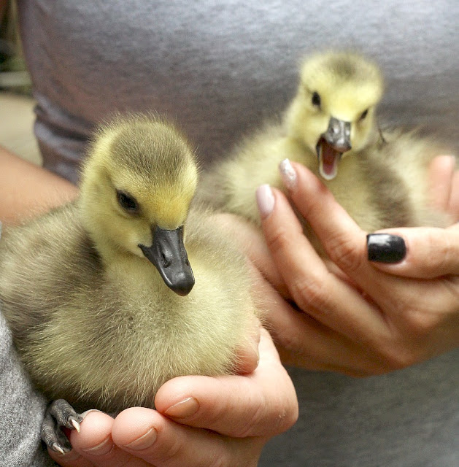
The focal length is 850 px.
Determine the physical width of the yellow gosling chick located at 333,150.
3.3in
